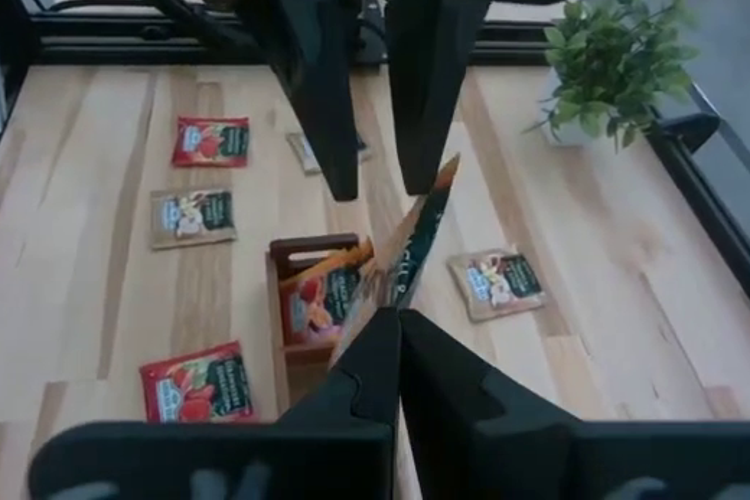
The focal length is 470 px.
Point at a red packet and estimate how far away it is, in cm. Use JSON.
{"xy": [195, 384], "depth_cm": 35.5}
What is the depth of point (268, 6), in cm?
13.8
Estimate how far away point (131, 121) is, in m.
0.501
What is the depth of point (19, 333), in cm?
36.6
